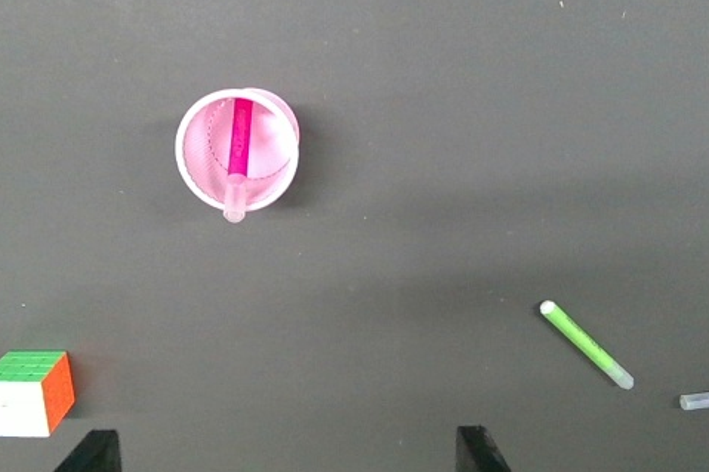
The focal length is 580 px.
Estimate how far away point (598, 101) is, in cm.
50.3
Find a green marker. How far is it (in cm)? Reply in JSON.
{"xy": [557, 317], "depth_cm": 55.3}
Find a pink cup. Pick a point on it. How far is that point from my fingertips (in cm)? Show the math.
Where the fingertips would meet: at (291, 465), depth ≈ 16.4 cm
Pink cup: at (202, 142), depth ≈ 48.1 cm
Forward = object depth - fingertip depth = 48.1 - 16.4 = 31.7 cm
Right of the fingertips ≈ -9.5 cm
Down from the fingertips ≈ -15.1 cm
Distance = √(forward² + right² + down²) = √(31.7² + (-9.5)² + (-15.1)²) = 36.4 cm
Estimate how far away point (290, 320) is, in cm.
56.7
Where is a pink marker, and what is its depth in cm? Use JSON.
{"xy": [236, 191], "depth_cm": 42.6}
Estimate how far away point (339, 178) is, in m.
0.523
